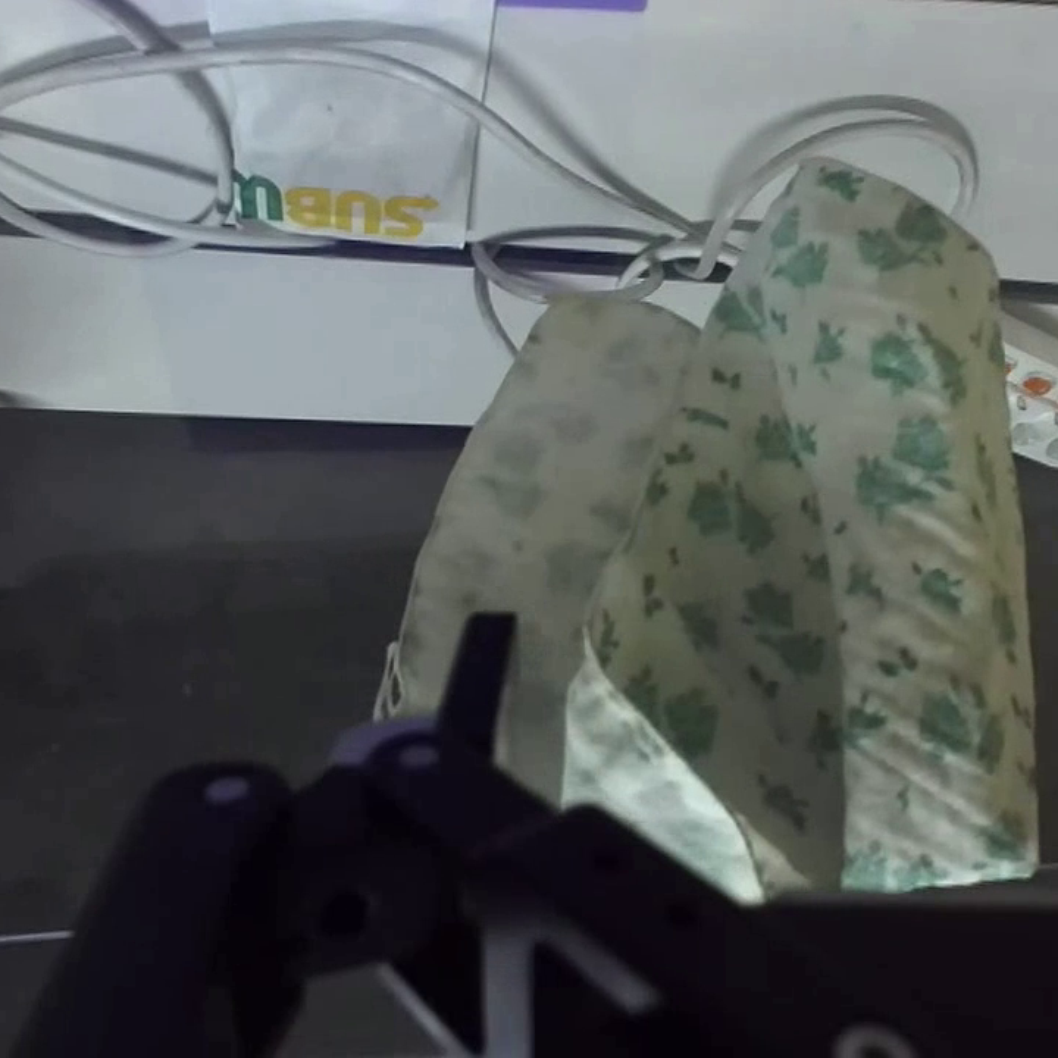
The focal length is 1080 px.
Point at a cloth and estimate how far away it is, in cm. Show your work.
Location: (732, 516)
Opposite edges: (423, 551), (1019, 516)
Size in pixels = √((1019 - 423)² + (551 - 516)²) = 597 px
Actual size ≈ 15.2 cm
Distance from the camera = focal length · actual size / size in pixels = 1080 · 15.2 / 597 = 27.5 cm
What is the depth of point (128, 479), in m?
0.697
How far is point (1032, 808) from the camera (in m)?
0.260
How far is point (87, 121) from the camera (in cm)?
51.8
